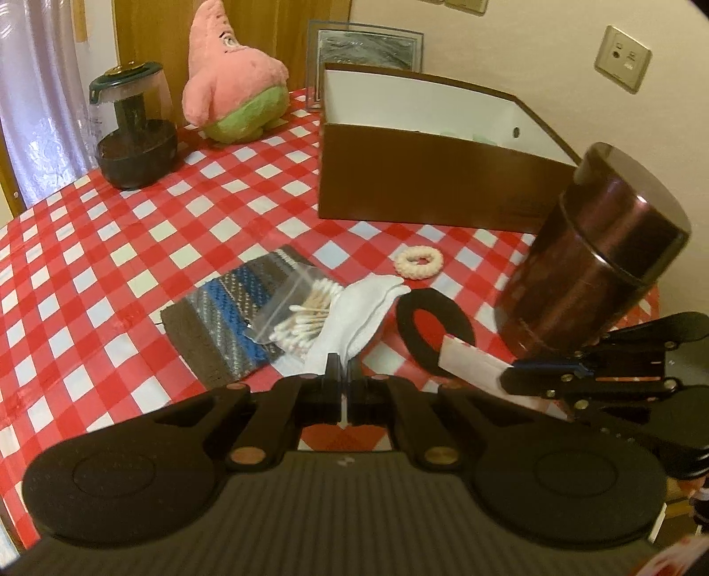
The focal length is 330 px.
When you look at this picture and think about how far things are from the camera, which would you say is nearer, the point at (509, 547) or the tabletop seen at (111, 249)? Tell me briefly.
The point at (509, 547), I think.
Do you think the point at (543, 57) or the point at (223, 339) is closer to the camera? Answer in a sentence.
It's the point at (223, 339).
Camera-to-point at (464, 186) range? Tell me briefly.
13.4 in or so.
